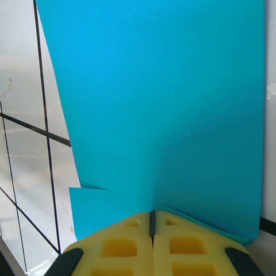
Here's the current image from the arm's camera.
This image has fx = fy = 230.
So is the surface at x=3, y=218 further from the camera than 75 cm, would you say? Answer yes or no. no
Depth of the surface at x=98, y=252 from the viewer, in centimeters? 6
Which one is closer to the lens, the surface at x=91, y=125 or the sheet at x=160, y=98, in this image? sheet at x=160, y=98
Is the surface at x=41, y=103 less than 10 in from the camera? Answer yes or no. yes
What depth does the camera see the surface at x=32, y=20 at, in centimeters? 14
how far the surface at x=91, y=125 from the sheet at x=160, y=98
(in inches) 2
